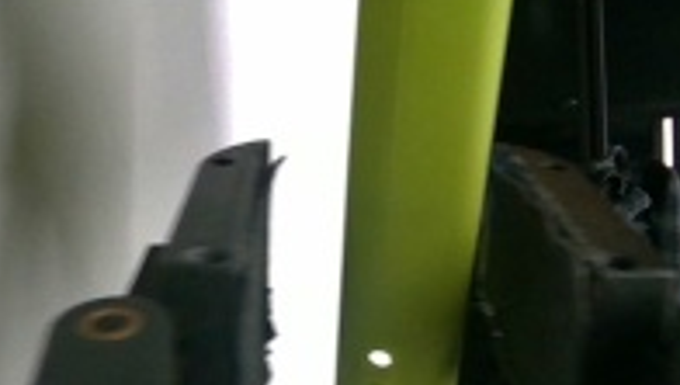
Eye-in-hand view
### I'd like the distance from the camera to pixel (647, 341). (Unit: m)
0.076

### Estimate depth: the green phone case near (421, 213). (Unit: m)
0.088

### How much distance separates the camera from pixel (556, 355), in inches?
3.2

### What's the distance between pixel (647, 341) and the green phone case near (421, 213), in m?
0.027

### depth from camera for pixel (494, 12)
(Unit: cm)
8.2

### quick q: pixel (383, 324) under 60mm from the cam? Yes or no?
No.

